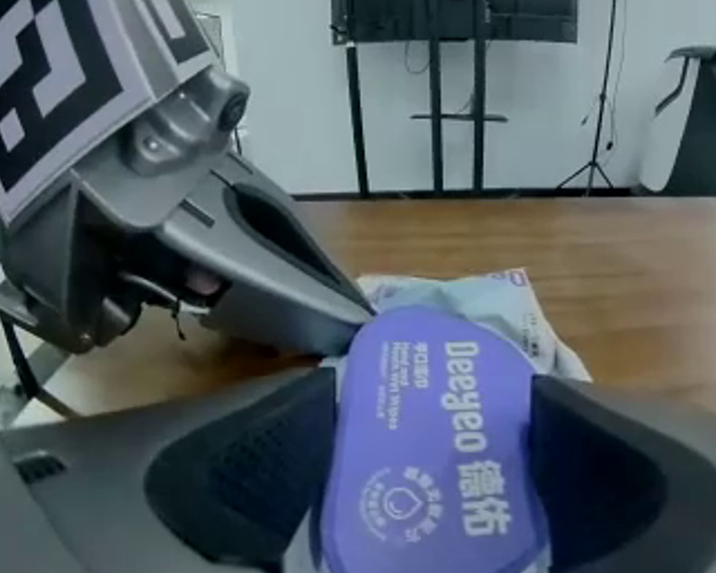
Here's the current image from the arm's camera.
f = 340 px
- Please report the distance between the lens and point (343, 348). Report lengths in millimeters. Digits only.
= 156
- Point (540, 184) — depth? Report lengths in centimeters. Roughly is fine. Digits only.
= 181
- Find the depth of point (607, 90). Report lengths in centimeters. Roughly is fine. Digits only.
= 136
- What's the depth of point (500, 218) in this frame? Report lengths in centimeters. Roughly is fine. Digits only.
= 26
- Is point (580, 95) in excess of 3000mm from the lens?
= nope
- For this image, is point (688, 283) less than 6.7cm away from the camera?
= nope
